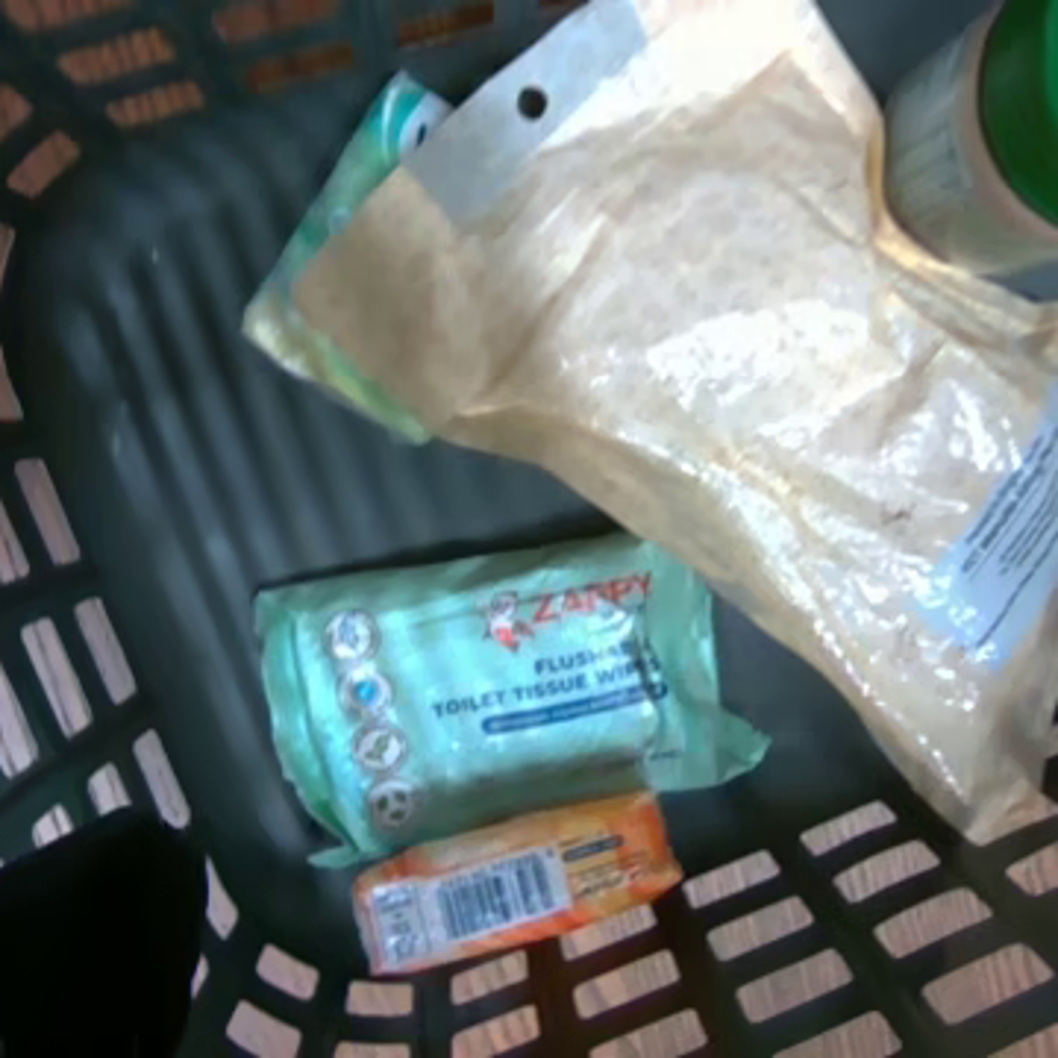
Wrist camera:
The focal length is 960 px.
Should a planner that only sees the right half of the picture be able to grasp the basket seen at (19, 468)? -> no
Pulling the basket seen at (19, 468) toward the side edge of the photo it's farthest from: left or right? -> right
